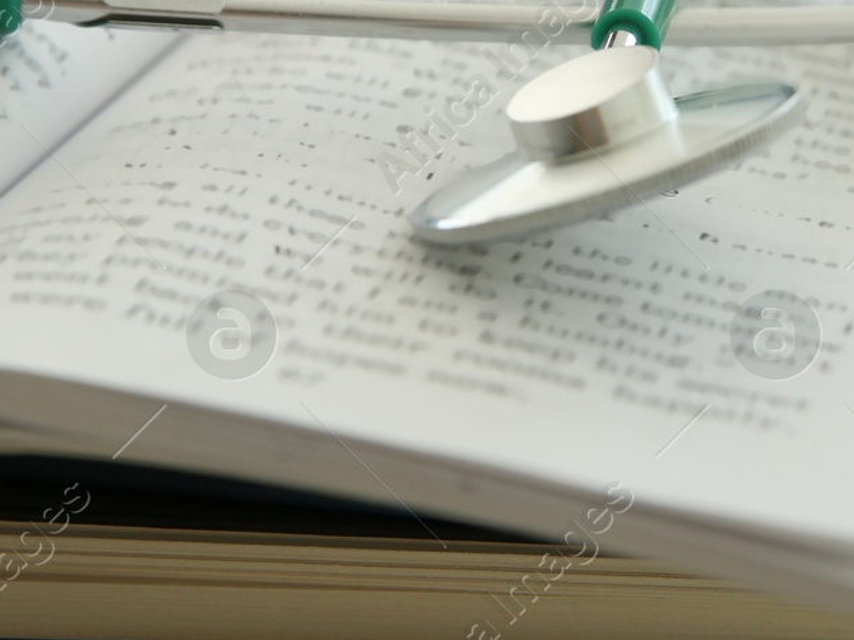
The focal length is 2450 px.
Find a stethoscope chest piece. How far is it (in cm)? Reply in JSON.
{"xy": [603, 144], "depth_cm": 27.1}
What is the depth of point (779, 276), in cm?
27.8
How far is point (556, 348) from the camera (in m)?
0.26
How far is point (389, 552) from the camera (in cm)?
26.6
